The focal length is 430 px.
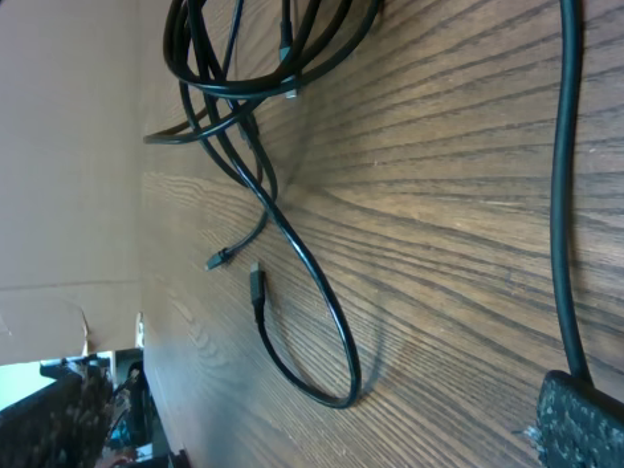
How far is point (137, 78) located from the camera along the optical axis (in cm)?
87.9

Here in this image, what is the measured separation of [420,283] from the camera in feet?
0.540

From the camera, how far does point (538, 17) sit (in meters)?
0.118

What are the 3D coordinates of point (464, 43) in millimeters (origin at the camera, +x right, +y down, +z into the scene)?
(51, -64, 142)

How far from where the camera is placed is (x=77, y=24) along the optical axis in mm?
814

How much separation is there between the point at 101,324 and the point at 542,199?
3.131 feet

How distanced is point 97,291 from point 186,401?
43.4cm

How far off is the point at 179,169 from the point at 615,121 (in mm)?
526

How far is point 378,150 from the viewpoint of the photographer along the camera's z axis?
186 millimetres

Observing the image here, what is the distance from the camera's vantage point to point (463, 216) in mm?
144

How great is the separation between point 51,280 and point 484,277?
907mm

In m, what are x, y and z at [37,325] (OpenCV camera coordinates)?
(-0.530, 0.177, 0.851)

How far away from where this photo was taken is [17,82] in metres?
0.782

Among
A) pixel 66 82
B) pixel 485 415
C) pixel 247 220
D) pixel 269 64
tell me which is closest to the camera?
pixel 485 415

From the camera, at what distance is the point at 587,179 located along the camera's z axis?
0.107 metres

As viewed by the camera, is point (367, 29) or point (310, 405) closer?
point (367, 29)

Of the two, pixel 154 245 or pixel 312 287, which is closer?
pixel 312 287

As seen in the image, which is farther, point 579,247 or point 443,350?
point 443,350

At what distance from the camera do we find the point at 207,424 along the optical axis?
47.2 cm

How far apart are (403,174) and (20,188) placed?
0.852m

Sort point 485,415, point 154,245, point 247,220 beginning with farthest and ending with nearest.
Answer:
point 154,245
point 247,220
point 485,415

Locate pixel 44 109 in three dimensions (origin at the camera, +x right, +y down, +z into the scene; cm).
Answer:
(-49.2, -23.0, 80.7)

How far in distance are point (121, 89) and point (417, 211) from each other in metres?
0.865
